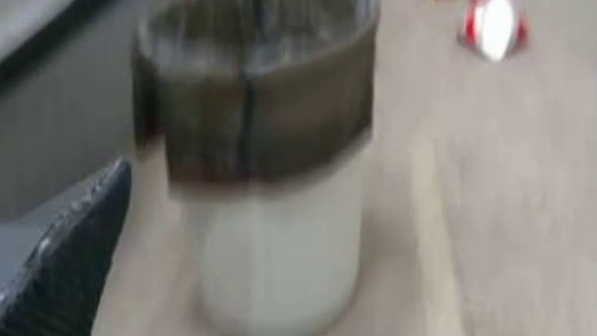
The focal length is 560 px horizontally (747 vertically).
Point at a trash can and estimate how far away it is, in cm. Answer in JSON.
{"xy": [253, 68], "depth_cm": 46.3}
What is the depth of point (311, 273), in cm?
57.0
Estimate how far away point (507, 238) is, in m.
0.713
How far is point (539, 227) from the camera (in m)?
0.725
